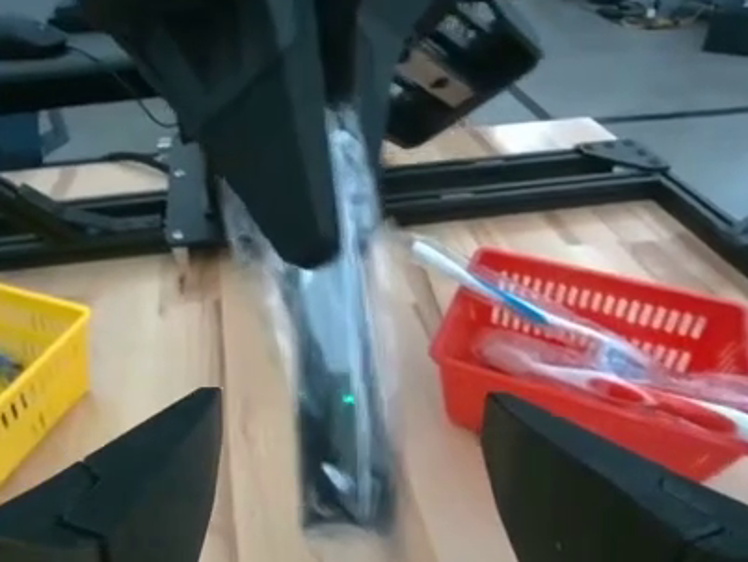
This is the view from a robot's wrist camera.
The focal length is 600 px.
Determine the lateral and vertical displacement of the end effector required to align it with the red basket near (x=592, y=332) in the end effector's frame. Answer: right 15.3 cm, down 7.9 cm
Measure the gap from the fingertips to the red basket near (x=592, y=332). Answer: 28.3 cm
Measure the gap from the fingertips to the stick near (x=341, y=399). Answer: 1.0 cm
